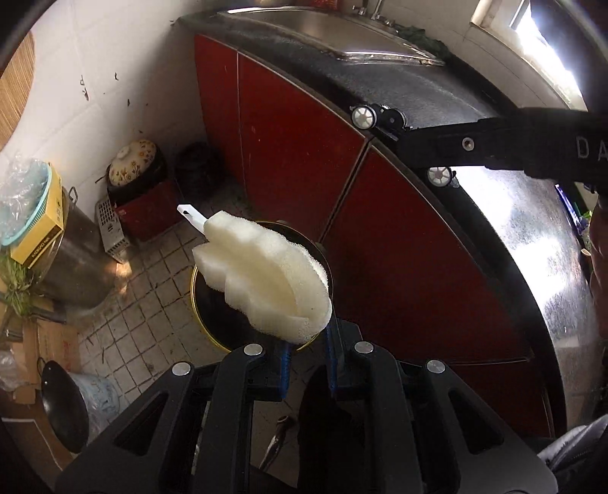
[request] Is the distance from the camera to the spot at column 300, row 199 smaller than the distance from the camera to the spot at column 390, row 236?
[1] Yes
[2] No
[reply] [2]
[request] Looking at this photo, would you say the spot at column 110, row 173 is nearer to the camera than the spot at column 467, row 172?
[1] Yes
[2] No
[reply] [2]
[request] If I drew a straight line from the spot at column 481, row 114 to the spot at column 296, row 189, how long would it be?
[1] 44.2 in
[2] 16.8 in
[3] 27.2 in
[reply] [2]
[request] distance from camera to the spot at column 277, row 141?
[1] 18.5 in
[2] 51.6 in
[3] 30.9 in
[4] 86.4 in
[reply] [1]
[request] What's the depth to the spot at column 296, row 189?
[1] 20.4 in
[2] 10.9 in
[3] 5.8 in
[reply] [1]
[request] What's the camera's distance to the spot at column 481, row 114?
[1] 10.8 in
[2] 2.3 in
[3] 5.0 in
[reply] [1]
